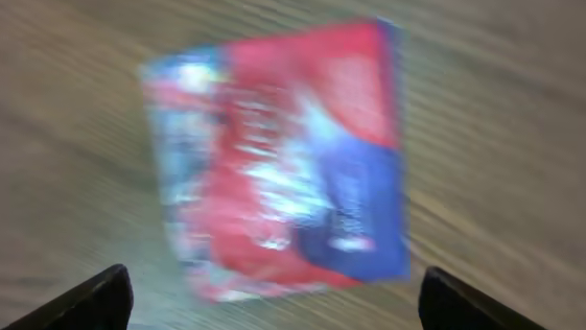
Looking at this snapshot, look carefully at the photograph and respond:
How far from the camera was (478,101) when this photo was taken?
0.741ft

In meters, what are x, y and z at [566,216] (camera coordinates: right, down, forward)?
(0.187, 0.035, 0.241)

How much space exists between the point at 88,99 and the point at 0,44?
0.06 meters

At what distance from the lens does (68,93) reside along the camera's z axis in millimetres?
202

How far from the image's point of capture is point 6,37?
0.638 feet

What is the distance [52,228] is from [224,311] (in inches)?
4.92

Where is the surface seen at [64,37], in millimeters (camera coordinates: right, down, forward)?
(-140, -79, 198)

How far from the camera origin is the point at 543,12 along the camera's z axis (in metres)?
0.22

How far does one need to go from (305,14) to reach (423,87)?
0.09m

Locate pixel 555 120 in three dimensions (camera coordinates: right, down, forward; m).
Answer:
(0.173, -0.029, 0.232)

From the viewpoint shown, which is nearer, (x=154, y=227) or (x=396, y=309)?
(x=154, y=227)

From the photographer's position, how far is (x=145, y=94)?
8.12 inches

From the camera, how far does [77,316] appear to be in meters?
0.07

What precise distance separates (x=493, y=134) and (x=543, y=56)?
58 mm

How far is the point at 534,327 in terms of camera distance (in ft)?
0.21

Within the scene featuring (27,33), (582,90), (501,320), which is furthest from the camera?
(582,90)

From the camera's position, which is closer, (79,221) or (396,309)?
(79,221)

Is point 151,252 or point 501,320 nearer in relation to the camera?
point 501,320

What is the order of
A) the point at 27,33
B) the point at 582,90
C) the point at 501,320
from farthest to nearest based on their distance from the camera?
the point at 582,90
the point at 27,33
the point at 501,320

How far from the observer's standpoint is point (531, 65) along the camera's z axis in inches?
8.90

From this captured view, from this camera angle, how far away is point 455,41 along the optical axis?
220 millimetres

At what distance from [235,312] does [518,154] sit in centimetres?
21.7

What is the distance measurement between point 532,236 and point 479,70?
0.12 metres
